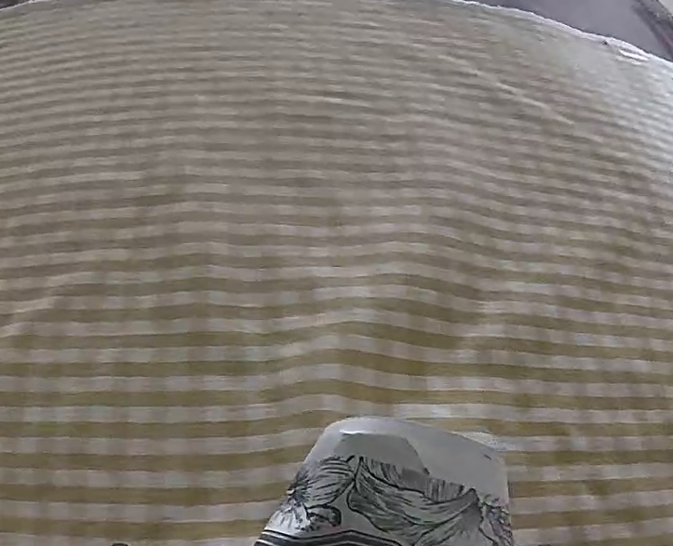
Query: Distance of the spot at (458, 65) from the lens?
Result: 29.1cm
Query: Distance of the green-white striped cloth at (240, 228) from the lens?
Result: 20.6cm
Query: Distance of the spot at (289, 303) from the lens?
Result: 19.0cm
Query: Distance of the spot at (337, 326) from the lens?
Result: 18.5cm
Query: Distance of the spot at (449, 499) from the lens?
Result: 10.5cm
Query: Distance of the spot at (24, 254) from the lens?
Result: 19.1cm
